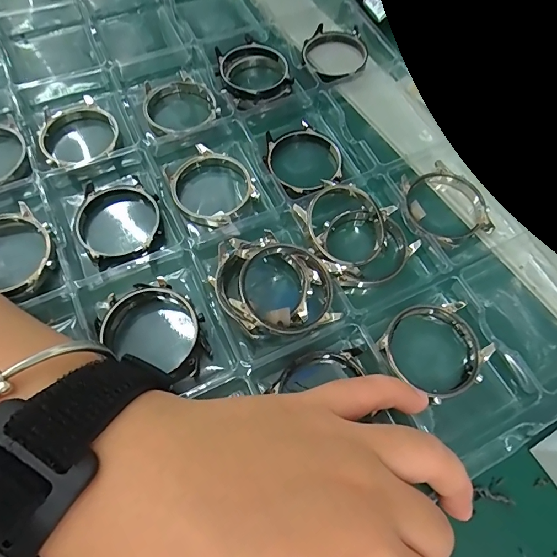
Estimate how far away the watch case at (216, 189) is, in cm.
23.0
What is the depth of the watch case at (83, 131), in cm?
23.8
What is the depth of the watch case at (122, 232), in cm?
21.7
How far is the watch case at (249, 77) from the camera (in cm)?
26.2
